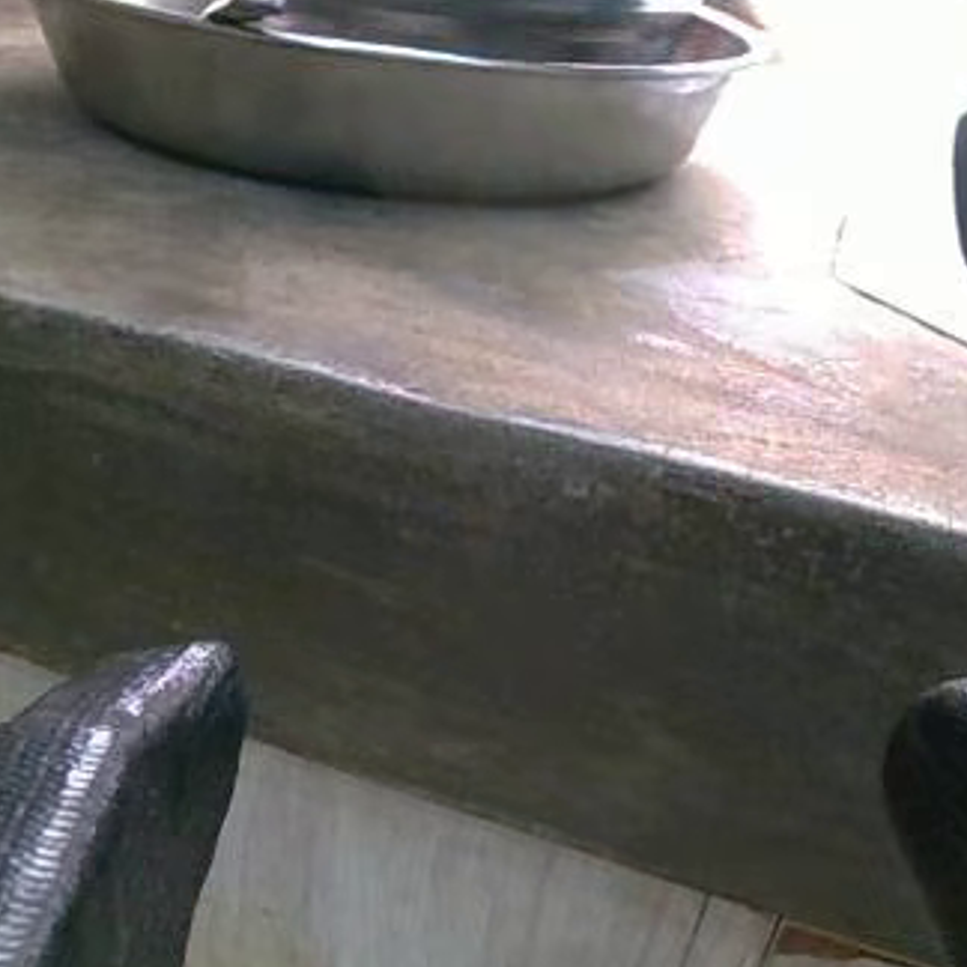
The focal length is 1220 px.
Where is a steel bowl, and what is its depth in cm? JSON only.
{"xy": [261, 96], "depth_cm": 24.3}
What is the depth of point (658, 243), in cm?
26.1
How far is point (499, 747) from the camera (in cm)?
20.6
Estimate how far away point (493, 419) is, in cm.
17.7
